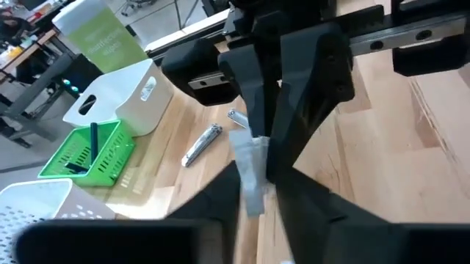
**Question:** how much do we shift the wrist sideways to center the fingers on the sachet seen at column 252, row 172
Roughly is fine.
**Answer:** Left by 4 millimetres.

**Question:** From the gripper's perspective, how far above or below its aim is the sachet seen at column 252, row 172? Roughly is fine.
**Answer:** Up by 6 millimetres.

